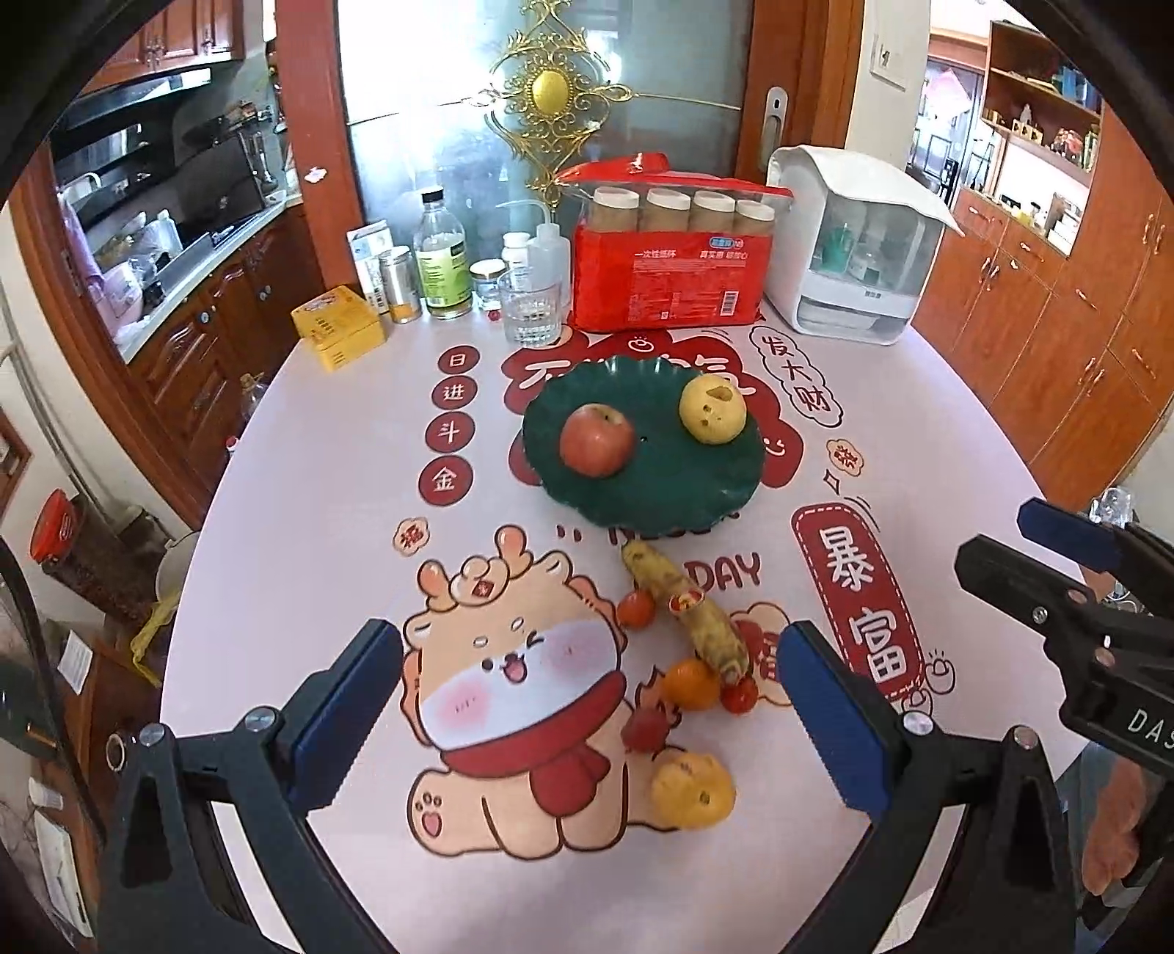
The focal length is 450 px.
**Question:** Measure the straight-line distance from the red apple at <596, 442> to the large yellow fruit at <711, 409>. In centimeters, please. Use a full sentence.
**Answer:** Measured in 3D, the distance from the red apple at <596, 442> to the large yellow fruit at <711, 409> is 11.8 centimeters.

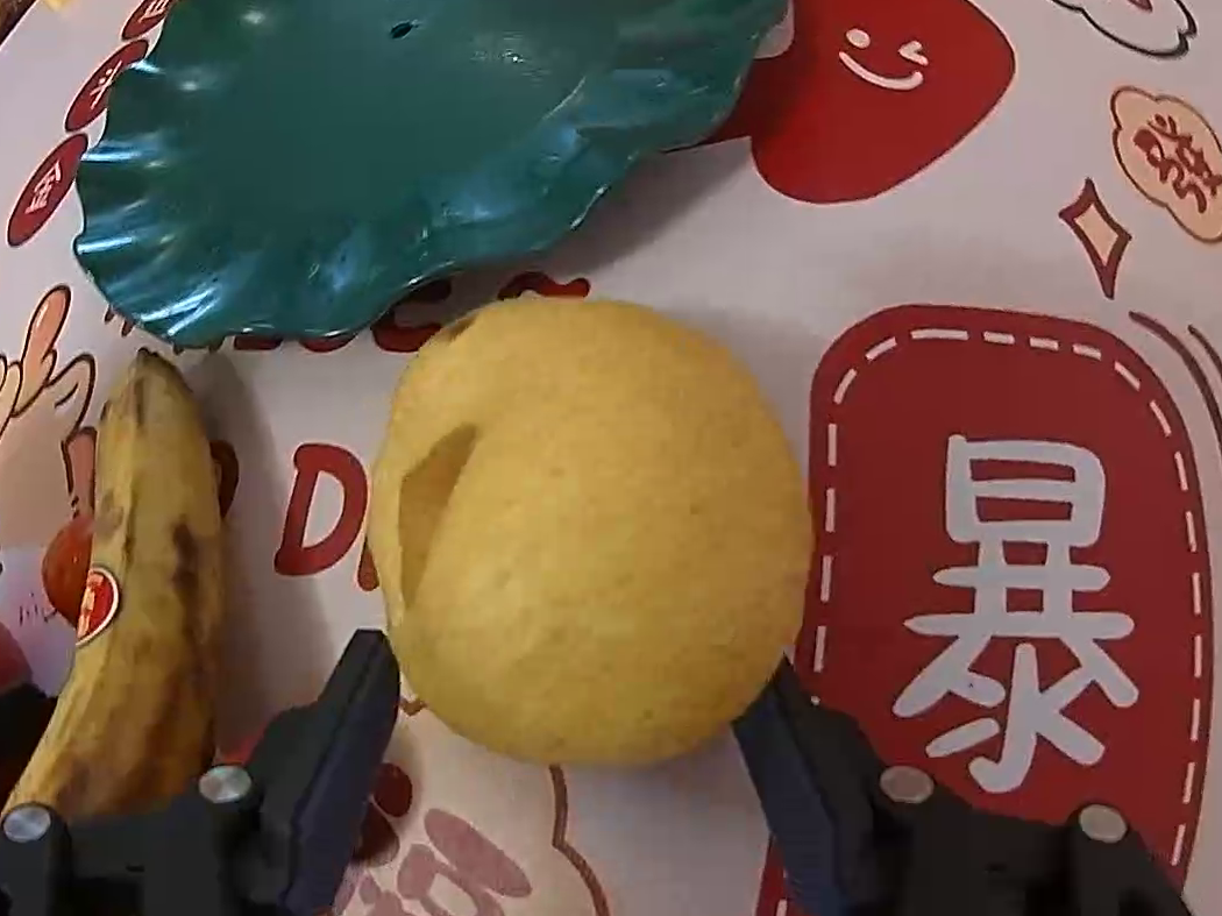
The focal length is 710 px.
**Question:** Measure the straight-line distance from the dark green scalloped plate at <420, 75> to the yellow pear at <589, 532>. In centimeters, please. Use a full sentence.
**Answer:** Measured in 3D, the distance from the dark green scalloped plate at <420, 75> to the yellow pear at <589, 532> is 17.1 centimeters.

